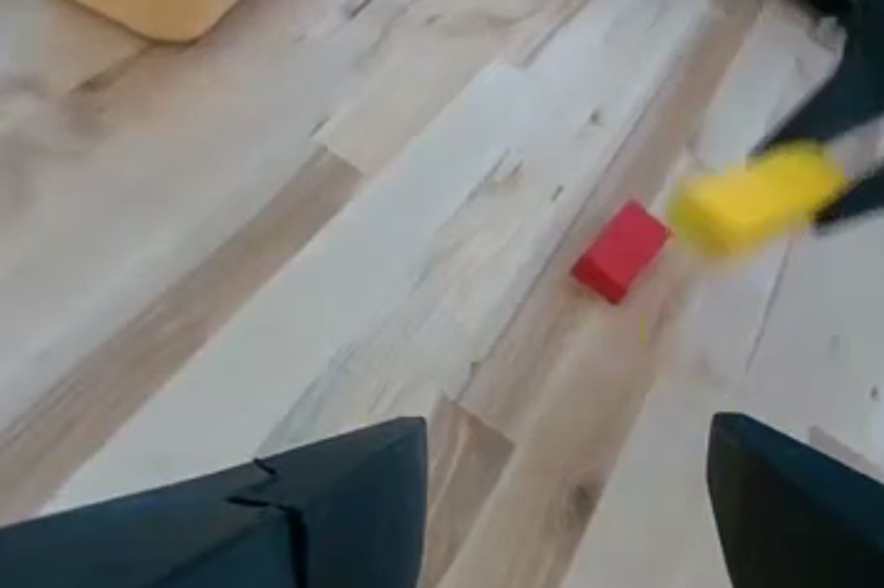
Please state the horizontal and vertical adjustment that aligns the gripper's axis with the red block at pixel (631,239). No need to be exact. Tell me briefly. Move 6 cm to the right and 6 cm down.
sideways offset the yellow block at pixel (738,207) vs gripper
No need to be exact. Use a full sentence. In the left-right direction, the yellow block at pixel (738,207) is displaced from the claw by 7 cm to the right.
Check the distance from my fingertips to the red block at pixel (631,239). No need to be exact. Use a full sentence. The gap between the jaw tips and the red block at pixel (631,239) is about 34 cm.
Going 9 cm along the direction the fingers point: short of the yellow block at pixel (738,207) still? Yes
